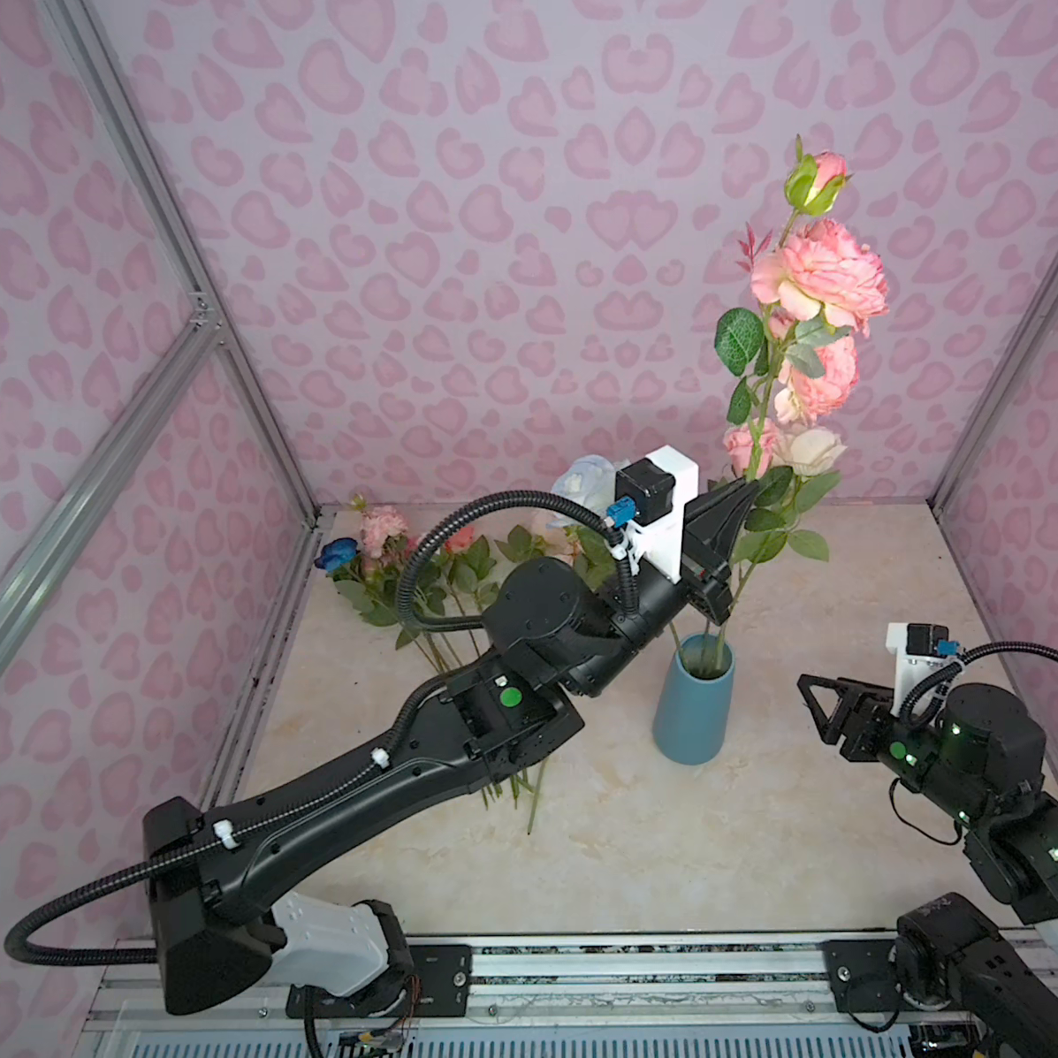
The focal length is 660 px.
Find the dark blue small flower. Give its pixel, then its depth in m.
(339, 553), 1.070 m
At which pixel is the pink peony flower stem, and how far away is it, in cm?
(381, 524), 104.6 cm
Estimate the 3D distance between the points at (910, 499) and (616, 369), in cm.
63.1
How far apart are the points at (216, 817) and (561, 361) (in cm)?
81.5
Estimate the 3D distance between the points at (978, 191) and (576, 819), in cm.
97.1
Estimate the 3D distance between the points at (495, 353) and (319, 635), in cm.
53.1
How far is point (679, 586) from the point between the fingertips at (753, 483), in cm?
10.6
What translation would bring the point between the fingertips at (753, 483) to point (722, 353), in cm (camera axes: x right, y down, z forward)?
-4.5, -6.8, -10.5
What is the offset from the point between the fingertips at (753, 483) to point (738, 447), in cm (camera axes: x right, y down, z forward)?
2.2, -5.4, 15.2
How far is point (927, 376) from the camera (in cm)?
106.2
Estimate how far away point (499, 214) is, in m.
0.883
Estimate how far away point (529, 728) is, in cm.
45.5
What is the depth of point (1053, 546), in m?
0.984
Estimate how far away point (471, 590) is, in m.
1.093
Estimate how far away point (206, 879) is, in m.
0.395
